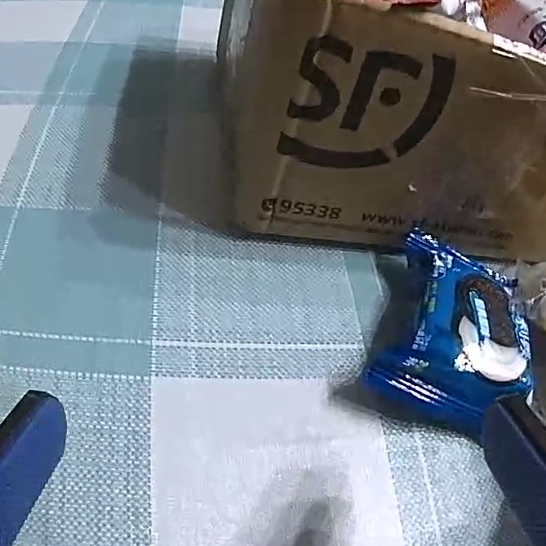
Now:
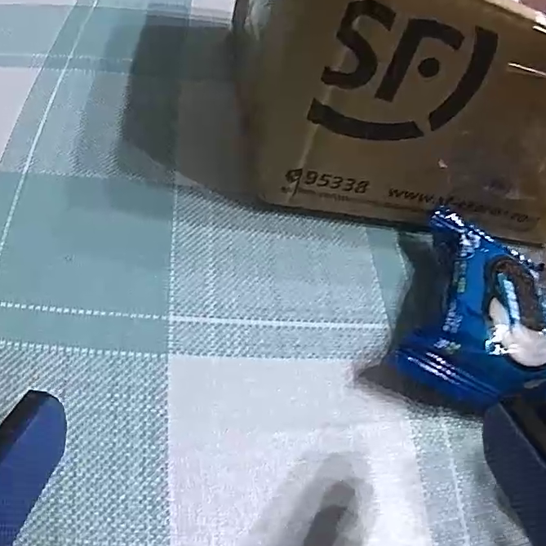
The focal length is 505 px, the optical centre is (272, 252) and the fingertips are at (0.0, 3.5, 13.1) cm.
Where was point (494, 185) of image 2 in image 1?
[466, 205]
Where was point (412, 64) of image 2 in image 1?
[373, 95]
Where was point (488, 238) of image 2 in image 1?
[463, 257]
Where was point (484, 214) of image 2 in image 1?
[459, 234]
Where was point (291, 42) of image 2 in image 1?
[259, 78]
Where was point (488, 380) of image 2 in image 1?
[458, 396]
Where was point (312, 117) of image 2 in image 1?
[281, 149]
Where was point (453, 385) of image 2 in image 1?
[423, 401]
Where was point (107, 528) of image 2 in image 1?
[93, 537]
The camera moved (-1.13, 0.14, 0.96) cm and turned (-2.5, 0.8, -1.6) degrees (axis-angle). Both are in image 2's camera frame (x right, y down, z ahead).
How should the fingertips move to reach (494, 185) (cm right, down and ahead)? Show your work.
Same point in image 1: (466, 205)
Lens distortion: too large to triangulate
Depth: about 19.0 cm
Right of the camera: about 9.0 cm
Down from the camera: about -2.7 cm
From the fingertips = (right, down, depth) - fingertips = (9.0, -2.7, 19.0) - (0.0, 3.5, 13.1) = (9.0, -6.2, 5.9) cm
Between the fingers? no
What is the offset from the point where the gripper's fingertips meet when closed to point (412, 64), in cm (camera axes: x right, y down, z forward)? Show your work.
Same point in image 1: (373, 95)
Lens distortion: too large to triangulate
Depth: about 14.7 cm
Right of the camera: about 4.4 cm
Down from the camera: about -5.9 cm
From the fingertips = (right, down, depth) - fingertips = (4.4, -5.9, 14.7) - (0.0, 3.5, 13.1) = (4.4, -9.4, 1.6) cm
Between the fingers? no
